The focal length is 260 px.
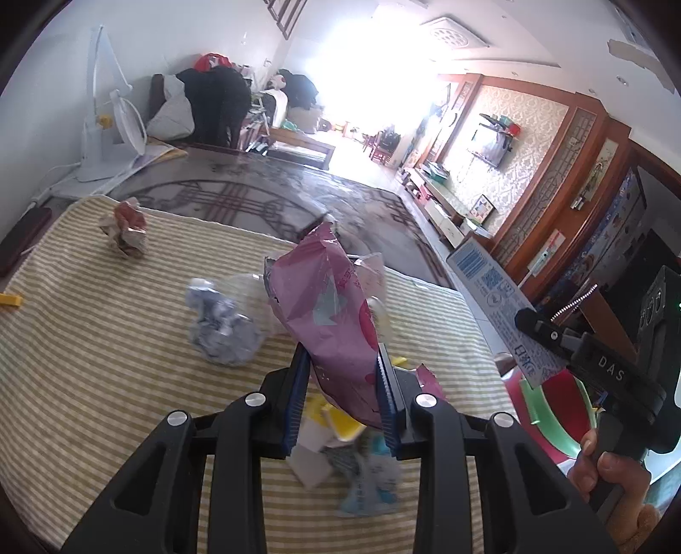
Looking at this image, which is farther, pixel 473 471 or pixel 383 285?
pixel 383 285

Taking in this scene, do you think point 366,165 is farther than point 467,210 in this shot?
Yes

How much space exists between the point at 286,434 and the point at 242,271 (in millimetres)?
280

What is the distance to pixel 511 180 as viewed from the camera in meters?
2.307

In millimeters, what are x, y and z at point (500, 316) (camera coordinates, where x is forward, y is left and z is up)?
(189, -134, -24)

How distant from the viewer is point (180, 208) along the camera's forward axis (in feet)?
1.202

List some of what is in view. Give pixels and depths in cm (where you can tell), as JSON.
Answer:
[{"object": "grey paper wad", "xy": [221, 324], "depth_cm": 18.7}, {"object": "reddish paper ball", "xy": [126, 228], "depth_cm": 23.0}, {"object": "striped cloth", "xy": [107, 341]}, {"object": "crumpled pink wrapper", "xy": [332, 311], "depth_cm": 11.3}, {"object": "white desk fan", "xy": [113, 128]}]

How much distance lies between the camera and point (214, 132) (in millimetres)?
693

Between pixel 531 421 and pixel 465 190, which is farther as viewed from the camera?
pixel 465 190

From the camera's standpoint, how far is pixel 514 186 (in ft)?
7.431

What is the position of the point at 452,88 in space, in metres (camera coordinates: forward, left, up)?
(3.296, -1.962, 3.490)

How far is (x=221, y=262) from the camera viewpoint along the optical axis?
12.39 inches

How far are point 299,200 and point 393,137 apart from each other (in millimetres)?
4792

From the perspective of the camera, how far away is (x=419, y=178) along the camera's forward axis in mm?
3480

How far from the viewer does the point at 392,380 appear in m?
0.090

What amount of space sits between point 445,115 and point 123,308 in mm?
4803

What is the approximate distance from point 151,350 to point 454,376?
361mm

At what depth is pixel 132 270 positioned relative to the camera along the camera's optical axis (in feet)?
0.807
